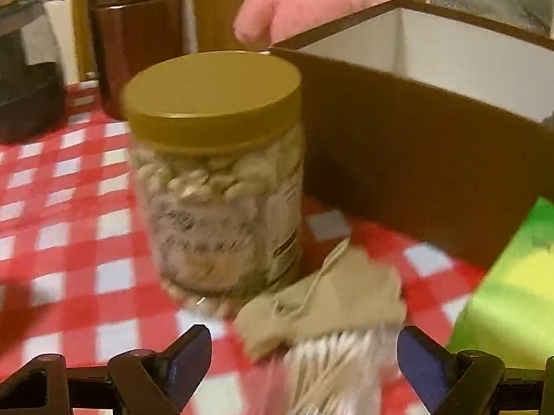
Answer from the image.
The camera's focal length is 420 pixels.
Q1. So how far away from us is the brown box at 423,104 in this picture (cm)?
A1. approximately 22.8 cm

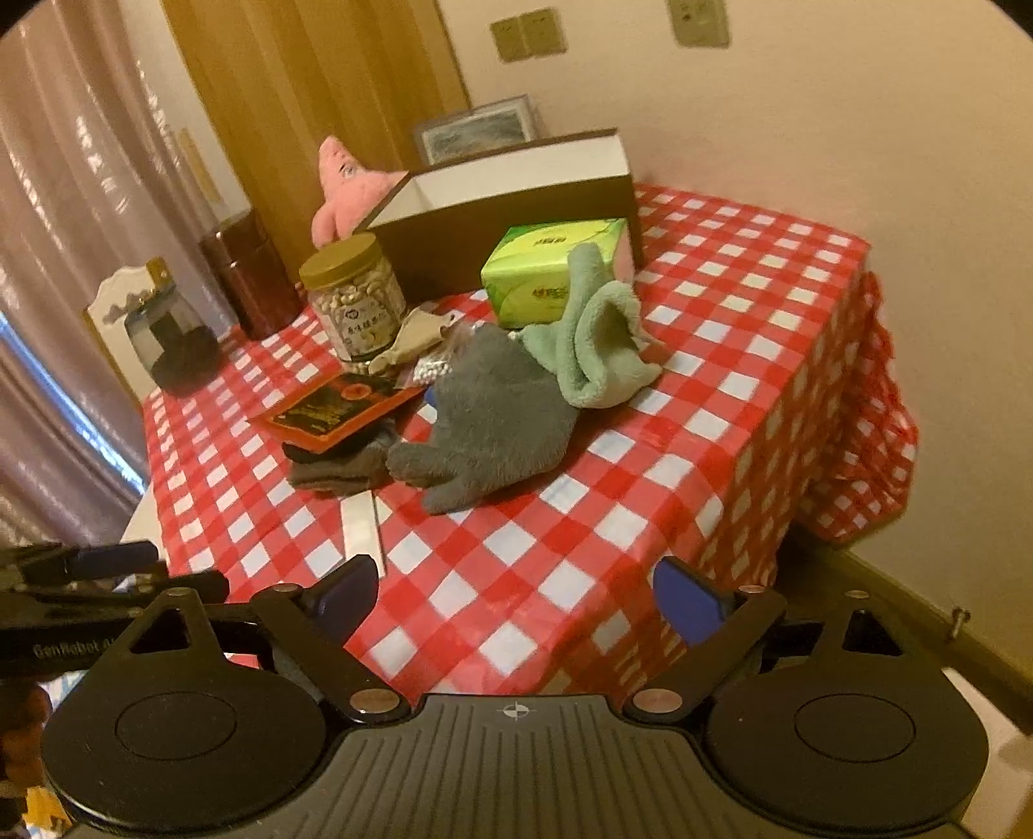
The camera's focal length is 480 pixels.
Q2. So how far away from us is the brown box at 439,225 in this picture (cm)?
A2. approximately 51.4 cm

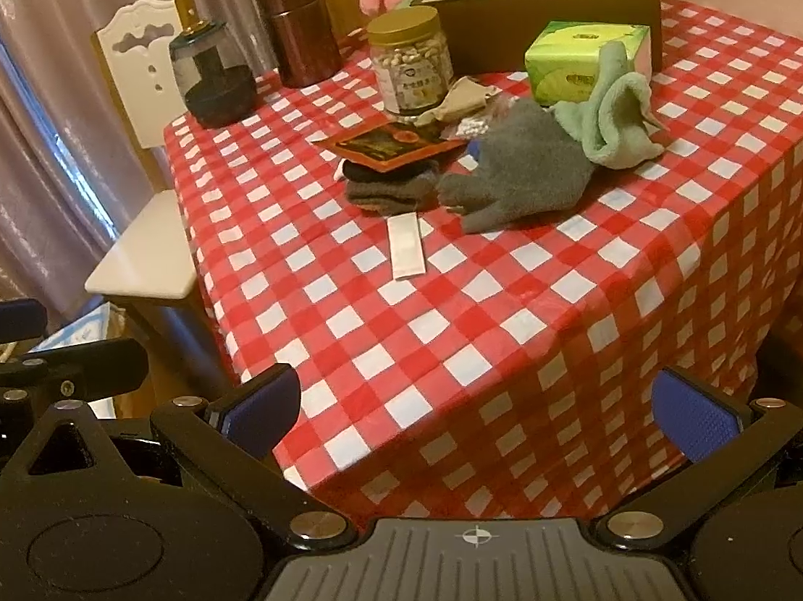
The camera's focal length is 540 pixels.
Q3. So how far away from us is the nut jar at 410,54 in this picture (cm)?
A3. approximately 62.2 cm

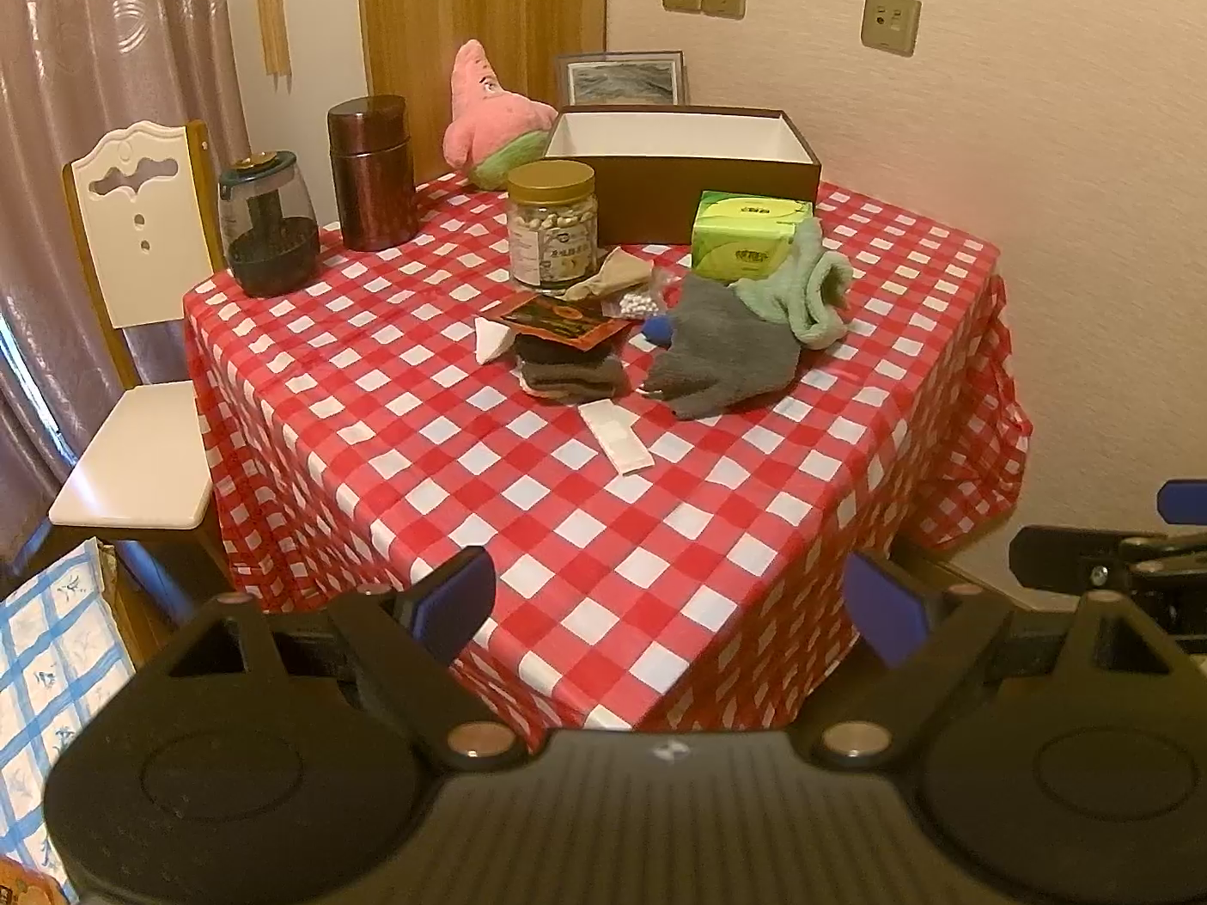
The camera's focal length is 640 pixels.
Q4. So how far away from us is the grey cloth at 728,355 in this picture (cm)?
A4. approximately 56.8 cm

